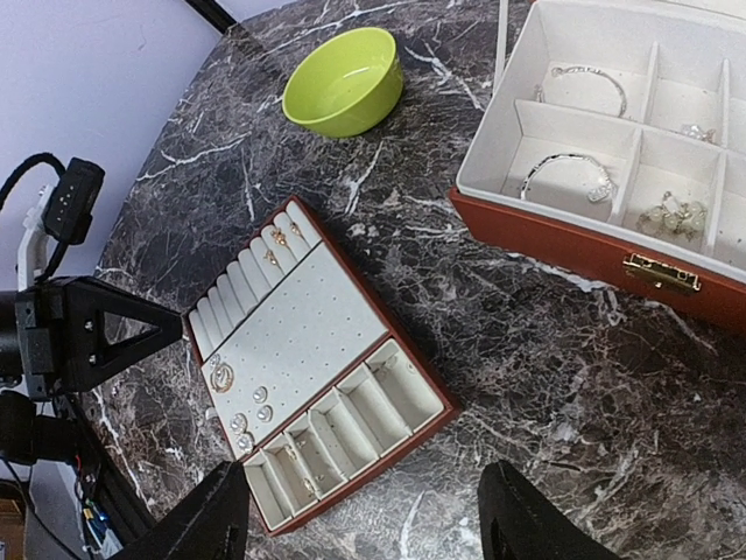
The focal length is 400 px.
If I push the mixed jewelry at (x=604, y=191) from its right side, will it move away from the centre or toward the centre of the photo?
Toward the centre.

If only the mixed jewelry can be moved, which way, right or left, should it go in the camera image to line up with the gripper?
Left.

